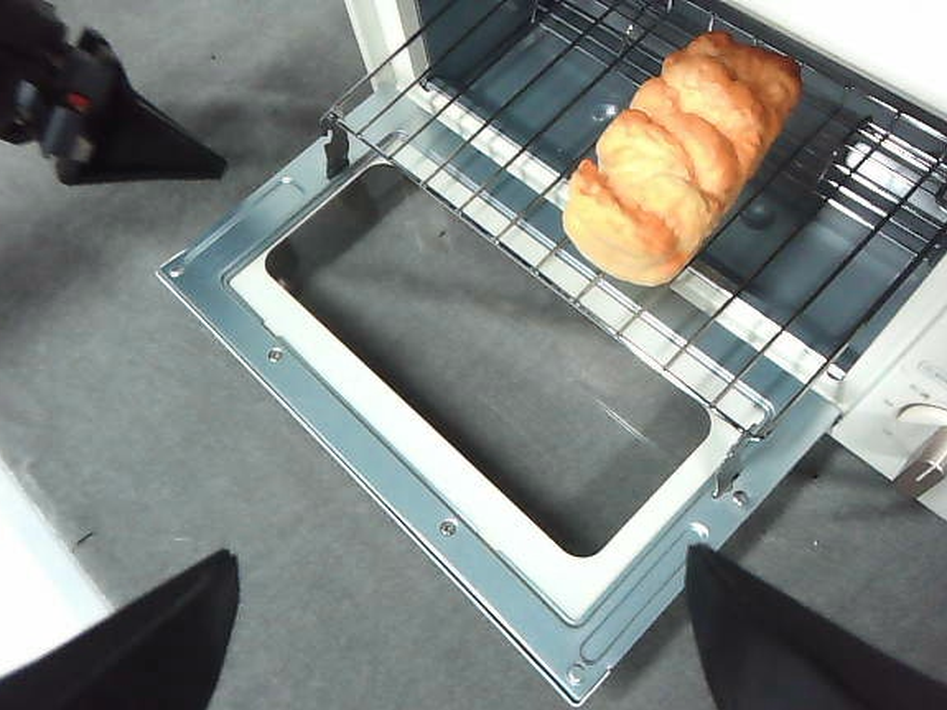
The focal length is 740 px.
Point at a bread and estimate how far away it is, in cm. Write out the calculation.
Pixel: (695, 135)
Endpoints: (624, 111), (738, 193)
Apparent span = sqrt((738 - 624)**2 + (193 - 111)**2) = 140 px
Actual span ~ 5.3 cm
Distance from the camera = focal length * actual span / apparent span = 740 * 5.3 / 140 = 28.0 cm
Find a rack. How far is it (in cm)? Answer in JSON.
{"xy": [478, 106], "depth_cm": 41.5}
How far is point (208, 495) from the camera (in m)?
0.384
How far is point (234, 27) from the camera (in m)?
0.520
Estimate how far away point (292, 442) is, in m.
0.391
